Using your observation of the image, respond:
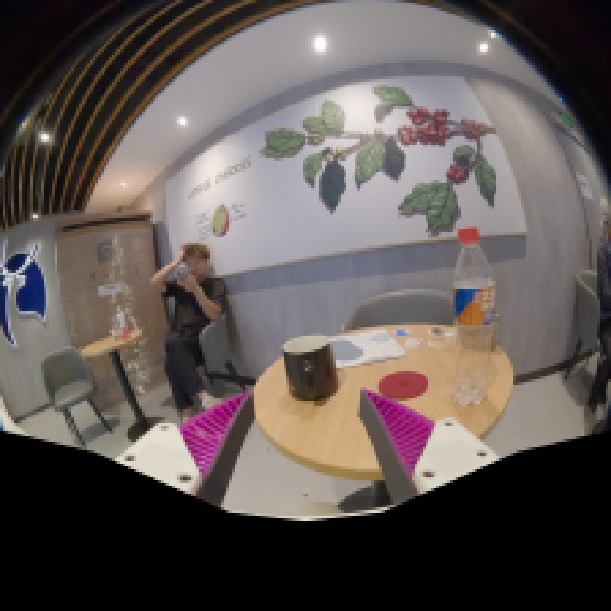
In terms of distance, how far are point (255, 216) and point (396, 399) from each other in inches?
63.65

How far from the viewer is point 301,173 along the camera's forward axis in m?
1.410

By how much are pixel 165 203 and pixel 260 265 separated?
1487mm

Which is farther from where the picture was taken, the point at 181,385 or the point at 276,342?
the point at 276,342

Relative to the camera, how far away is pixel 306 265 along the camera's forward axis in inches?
63.23

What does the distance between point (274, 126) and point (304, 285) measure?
4.006 ft

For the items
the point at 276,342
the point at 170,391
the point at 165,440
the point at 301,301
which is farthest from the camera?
the point at 170,391

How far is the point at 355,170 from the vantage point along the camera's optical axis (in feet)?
4.147

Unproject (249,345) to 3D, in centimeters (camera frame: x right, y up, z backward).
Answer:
(-49.8, -36.0, -206.5)

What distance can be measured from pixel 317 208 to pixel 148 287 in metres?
2.030

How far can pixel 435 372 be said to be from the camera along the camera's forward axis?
0.389 metres

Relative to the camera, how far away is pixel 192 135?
1590 mm

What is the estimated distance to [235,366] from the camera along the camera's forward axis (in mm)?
2244

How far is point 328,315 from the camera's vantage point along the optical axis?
1.645 meters

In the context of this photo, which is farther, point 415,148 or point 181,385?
point 181,385

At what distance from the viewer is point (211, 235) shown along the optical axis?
1882mm

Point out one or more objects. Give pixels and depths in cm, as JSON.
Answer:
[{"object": "leaf mural", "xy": [383, 151], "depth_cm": 115.6}, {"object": "small table", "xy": [115, 347], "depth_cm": 112.5}, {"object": "person", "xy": [186, 306], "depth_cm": 178.5}, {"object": "dark cup", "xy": [309, 366], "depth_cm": 38.0}, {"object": "grey chair", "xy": [407, 309], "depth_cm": 127.6}, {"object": "pink round coaster", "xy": [405, 385], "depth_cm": 37.1}]

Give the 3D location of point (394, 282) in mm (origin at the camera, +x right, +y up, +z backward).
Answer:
(539, 136, -1385)
